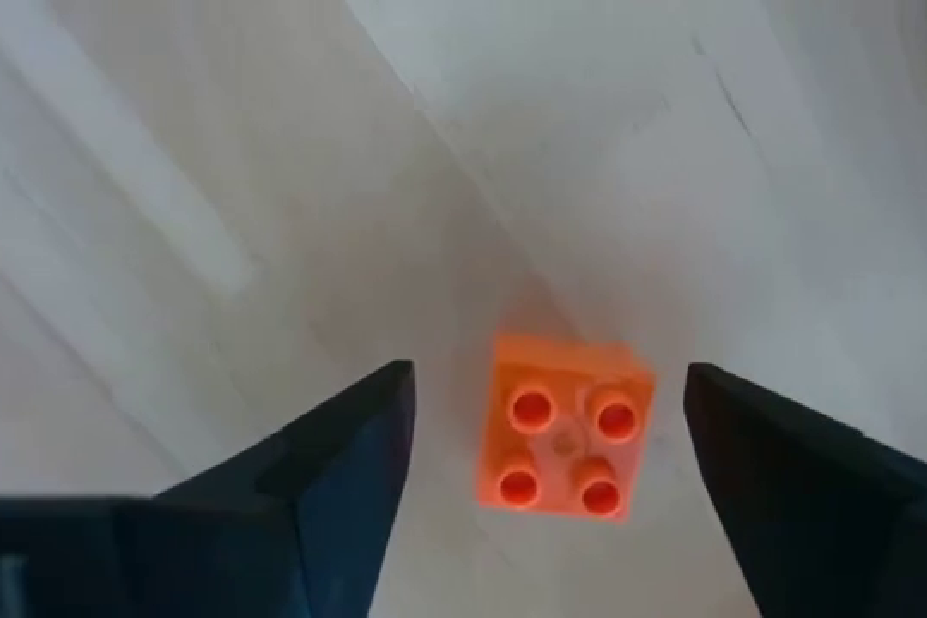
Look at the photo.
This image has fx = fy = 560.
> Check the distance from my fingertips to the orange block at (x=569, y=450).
About 0.5 inches straight-line.
